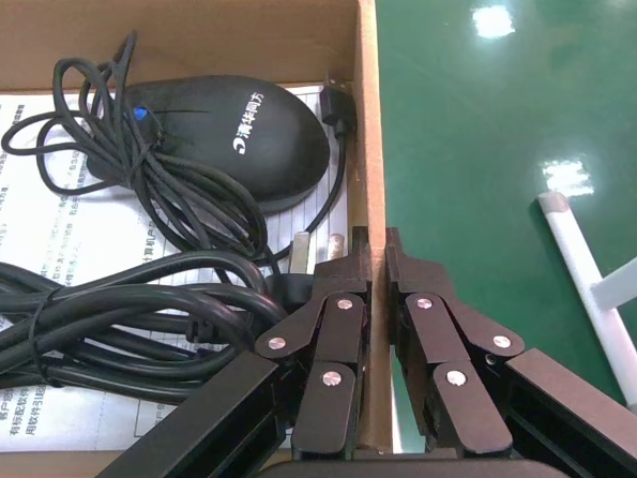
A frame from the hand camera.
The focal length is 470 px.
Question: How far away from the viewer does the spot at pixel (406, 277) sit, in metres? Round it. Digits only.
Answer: 0.12

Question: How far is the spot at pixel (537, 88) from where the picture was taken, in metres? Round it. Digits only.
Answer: 1.01

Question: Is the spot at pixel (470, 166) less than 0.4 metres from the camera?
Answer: no

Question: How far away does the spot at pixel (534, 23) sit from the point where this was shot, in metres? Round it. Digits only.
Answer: 1.09

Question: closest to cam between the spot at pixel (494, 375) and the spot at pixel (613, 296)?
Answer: spot at pixel (494, 375)

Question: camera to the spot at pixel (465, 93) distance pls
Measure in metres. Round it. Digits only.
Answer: 1.00

